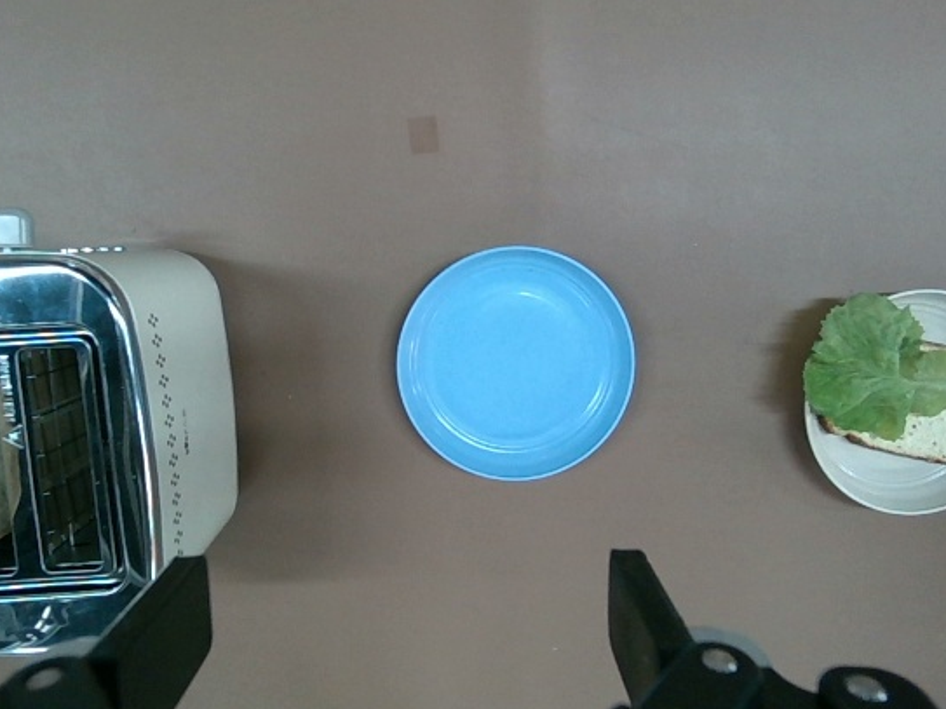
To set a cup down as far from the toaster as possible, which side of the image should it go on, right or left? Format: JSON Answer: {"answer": "right"}
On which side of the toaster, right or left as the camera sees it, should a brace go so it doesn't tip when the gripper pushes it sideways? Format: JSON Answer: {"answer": "left"}
